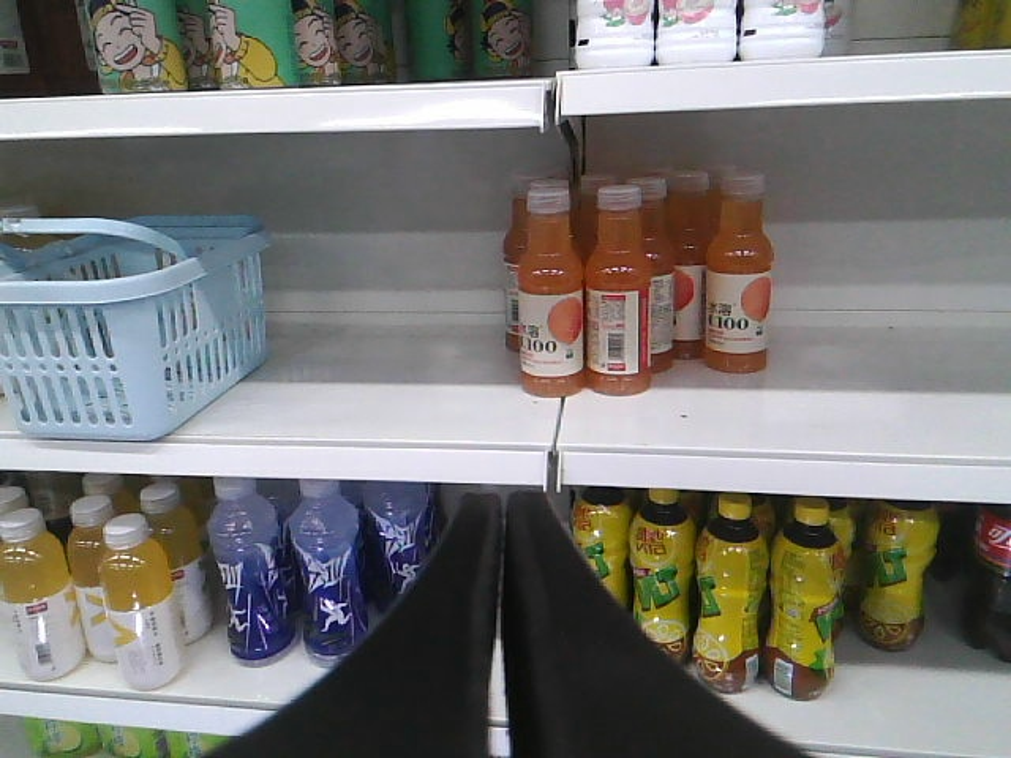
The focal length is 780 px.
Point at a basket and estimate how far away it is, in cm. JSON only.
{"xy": [131, 322], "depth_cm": 65.2}
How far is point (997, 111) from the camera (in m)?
0.819
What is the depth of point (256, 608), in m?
0.837
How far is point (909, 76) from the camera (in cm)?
51.1
